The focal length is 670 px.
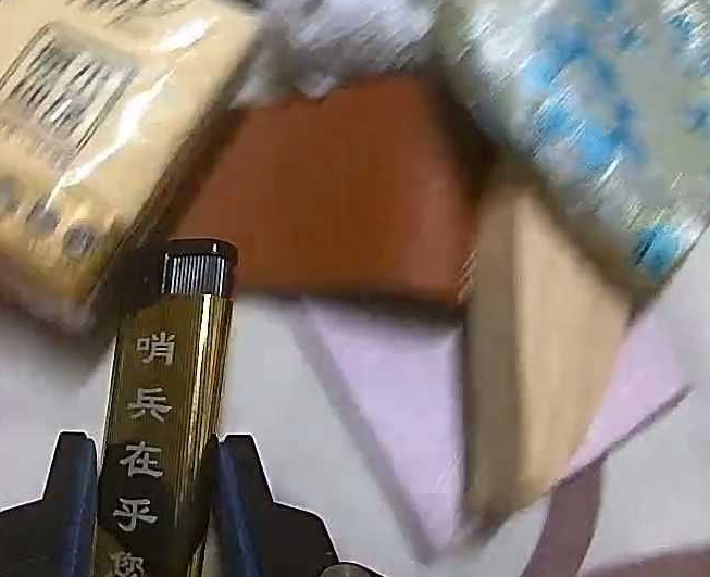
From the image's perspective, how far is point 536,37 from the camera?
0.125 m

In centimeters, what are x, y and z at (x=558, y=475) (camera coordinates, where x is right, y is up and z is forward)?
(3.9, -3.4, 11.8)

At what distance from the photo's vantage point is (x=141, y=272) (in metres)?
0.126

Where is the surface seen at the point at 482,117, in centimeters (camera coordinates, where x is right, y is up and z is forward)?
(2.5, 3.1, 12.3)

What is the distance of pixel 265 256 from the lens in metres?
0.131

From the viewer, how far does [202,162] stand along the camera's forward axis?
13.7 cm

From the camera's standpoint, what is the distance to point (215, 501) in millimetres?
117

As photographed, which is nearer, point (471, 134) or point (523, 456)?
point (523, 456)

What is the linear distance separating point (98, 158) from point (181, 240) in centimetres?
2.3

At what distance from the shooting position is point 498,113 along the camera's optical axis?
12.0cm

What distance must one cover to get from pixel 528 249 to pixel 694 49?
0.079m

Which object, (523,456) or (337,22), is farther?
(337,22)

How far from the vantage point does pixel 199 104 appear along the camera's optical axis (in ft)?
0.412

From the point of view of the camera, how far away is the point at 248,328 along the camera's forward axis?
5.28 inches

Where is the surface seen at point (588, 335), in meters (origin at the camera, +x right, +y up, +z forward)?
(0.047, -0.009, 0.127)

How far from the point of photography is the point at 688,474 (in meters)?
0.128

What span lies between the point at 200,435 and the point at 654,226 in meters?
0.096

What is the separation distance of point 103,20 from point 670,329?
0.138 meters

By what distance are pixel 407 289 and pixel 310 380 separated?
26 mm
